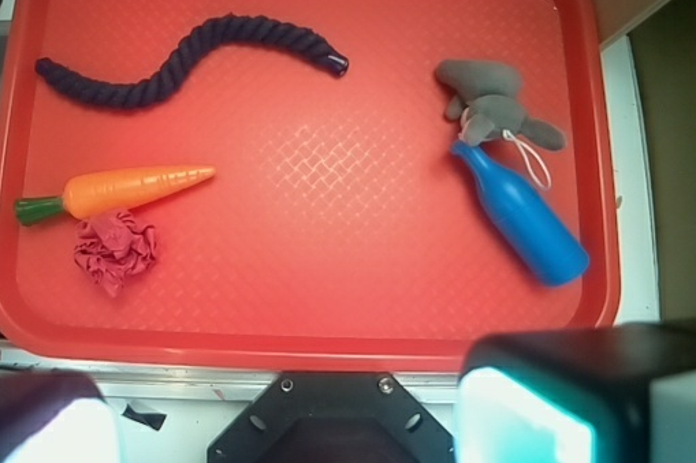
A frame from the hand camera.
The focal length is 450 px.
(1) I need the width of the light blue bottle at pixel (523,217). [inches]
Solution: about 1.3 inches
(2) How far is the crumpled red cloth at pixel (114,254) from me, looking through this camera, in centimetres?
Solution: about 26.1 centimetres
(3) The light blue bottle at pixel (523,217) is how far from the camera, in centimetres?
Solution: about 27.7 centimetres
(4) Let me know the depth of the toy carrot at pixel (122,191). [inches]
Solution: about 10.7 inches
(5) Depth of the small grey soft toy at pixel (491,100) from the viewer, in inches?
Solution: about 11.0 inches
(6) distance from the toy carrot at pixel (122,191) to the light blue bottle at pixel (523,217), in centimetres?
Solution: about 24.8 centimetres
